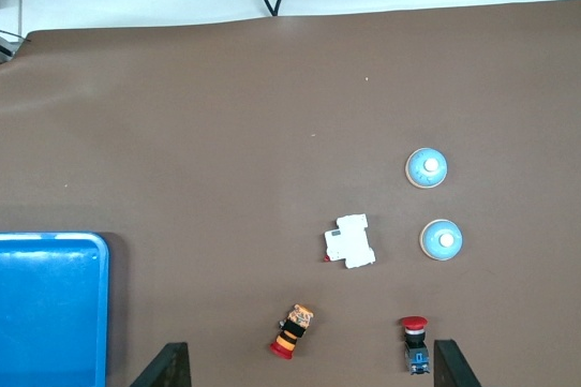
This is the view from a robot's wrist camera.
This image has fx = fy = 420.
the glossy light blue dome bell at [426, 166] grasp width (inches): 2.5
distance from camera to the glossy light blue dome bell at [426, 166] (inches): 24.9
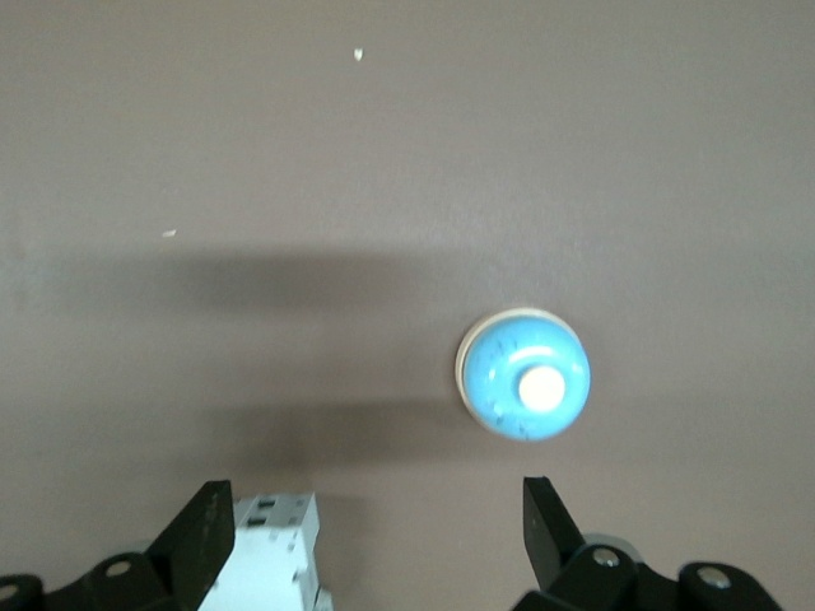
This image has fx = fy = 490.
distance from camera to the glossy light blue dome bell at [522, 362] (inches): 8.6
